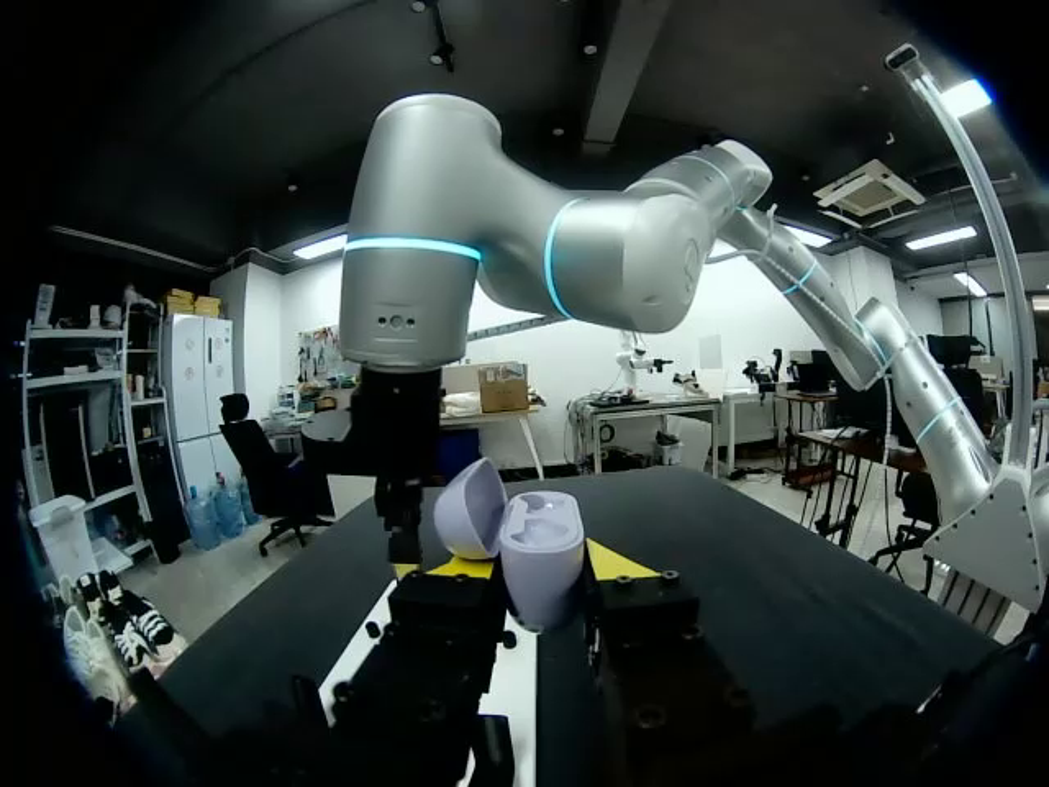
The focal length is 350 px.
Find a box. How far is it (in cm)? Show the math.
Location: (500, 381)
Endpoints: (480, 389), (527, 385)
Size in the image = sqrt((527 - 480)^2 + (389 - 385)^2) = 47 px
Physical size: about 34.7 cm
Depth = focal length * physical size / size in the image = 350 * 34.7 / 47 = 258.4 cm
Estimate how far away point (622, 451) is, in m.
2.917
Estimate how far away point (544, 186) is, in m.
0.195
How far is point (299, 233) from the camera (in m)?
2.453
